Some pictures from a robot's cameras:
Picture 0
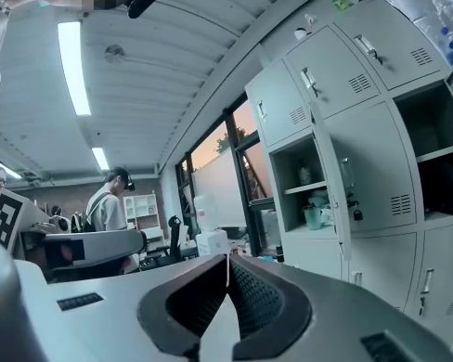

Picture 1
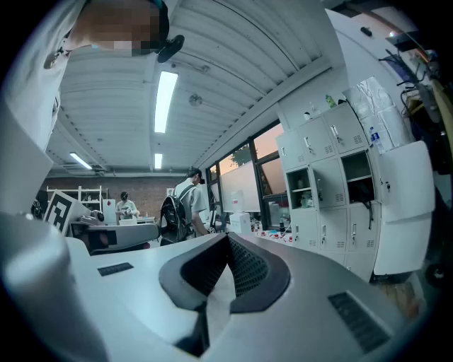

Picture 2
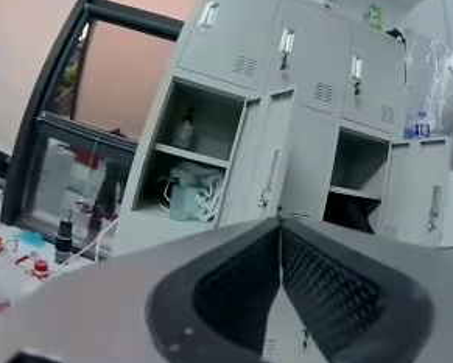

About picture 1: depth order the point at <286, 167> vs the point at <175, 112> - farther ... the point at <175, 112>
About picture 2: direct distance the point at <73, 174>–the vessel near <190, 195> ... 3.7 ft
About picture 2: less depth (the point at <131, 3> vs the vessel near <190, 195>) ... the vessel near <190, 195>
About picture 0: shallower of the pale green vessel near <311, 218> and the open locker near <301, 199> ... the pale green vessel
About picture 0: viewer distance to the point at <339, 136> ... 1.4 ft
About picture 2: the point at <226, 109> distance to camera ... 3.5 ft
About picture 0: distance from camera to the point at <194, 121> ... 7.4 ft
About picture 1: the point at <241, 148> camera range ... 9.3 ft
